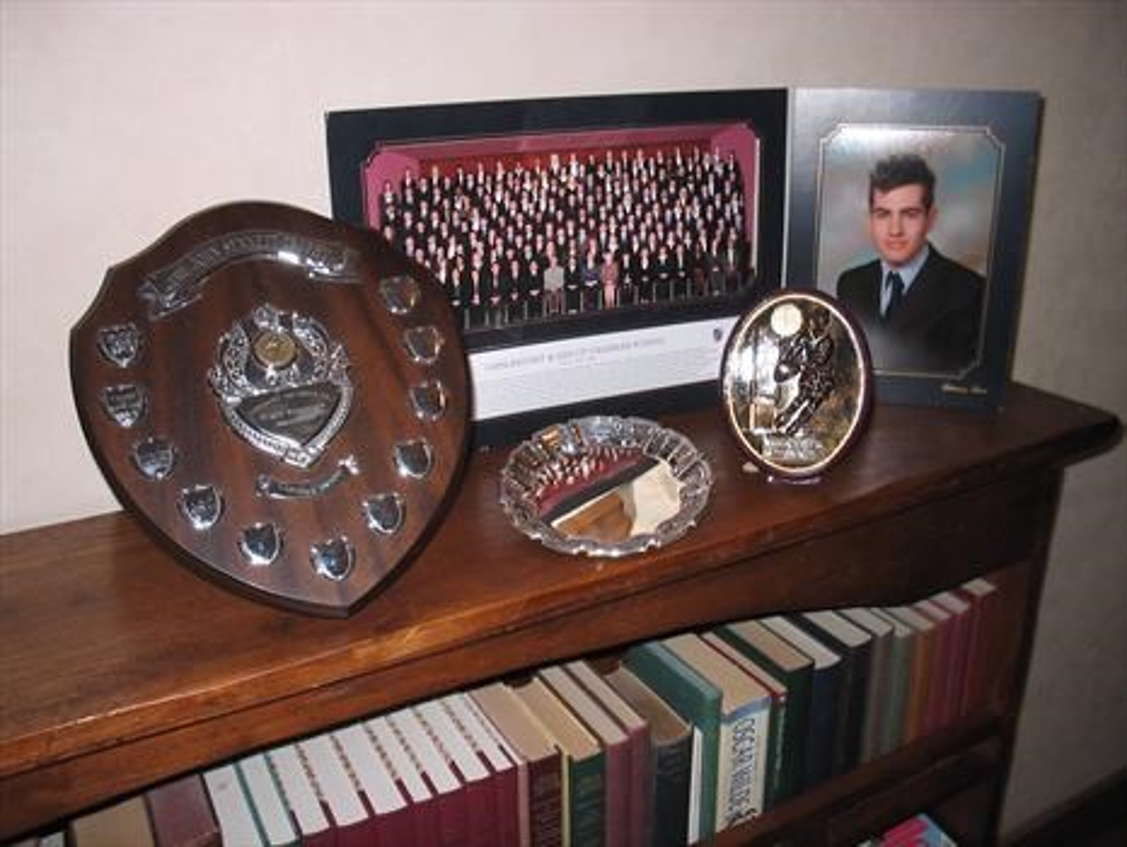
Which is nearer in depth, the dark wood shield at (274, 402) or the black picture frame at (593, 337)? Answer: The dark wood shield.
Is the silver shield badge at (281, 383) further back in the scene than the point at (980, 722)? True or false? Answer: False.
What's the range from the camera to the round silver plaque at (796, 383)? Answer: 108.4 cm.
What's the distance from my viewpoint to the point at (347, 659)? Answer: 89.3 cm.
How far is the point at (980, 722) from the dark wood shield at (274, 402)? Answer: 74.1 cm.
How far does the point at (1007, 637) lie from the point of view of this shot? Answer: 131.3 cm.
